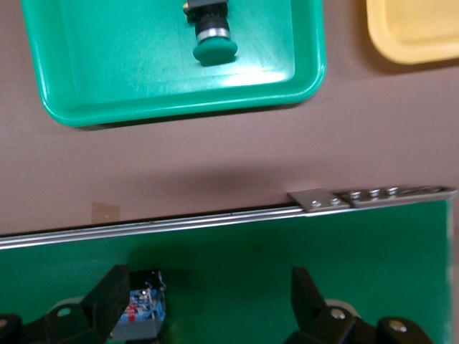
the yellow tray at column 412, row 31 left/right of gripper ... Right.
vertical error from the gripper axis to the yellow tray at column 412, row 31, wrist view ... Up: 17.8 centimeters.
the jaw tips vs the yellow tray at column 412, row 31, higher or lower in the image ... Lower.
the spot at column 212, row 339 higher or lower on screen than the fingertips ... Lower.
